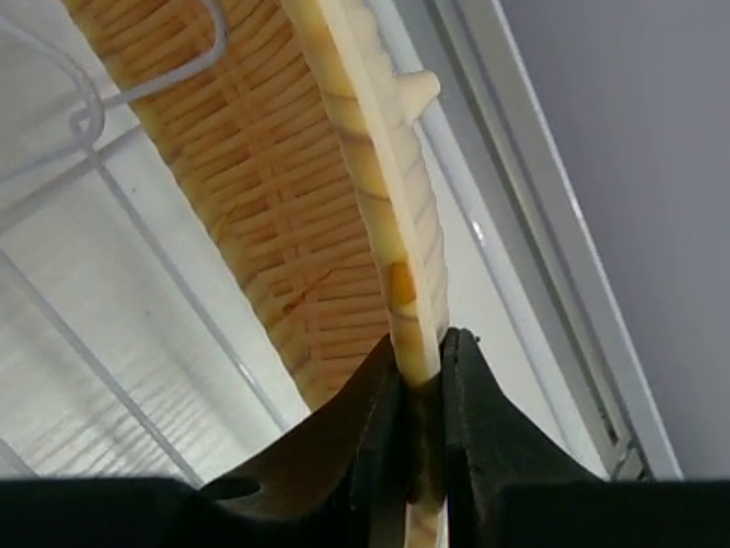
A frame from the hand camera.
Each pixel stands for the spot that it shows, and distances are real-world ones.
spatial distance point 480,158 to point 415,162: 243 millimetres
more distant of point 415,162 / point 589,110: point 589,110
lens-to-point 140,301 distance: 244 millimetres
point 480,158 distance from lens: 350 millimetres
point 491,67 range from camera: 356 millimetres
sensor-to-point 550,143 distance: 377 millimetres
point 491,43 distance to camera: 355 millimetres
